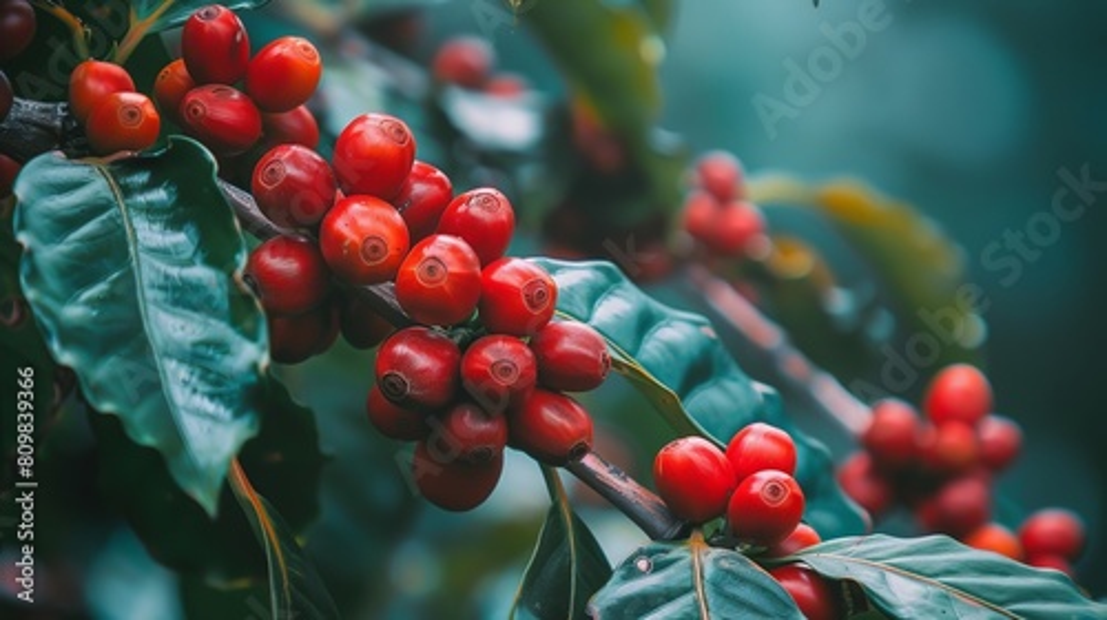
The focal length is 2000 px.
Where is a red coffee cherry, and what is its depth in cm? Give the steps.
Position in the image: (439, 282)
Edge pixels: (426, 324), (452, 238)
Size in the image = √((452 - 426)² + (324 - 238)²) = 90 px
Real size ≈ 1.4 cm
Depth = focal length · real size / size in the image = 2000 · 1.4 / 90 = 31.1 cm
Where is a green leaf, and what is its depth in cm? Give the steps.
Position in the image: (149, 302)
Edge pixels: (87, 164), (215, 505)
Size in the image = √((215 - 87)² + (505 - 164)²) = 364 px
Real size ≈ 5.3 cm
Depth = focal length · real size / size in the image = 2000 · 5.3 / 364 = 29.1 cm
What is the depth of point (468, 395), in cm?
32.1
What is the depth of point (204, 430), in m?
0.281
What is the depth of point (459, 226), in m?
0.327
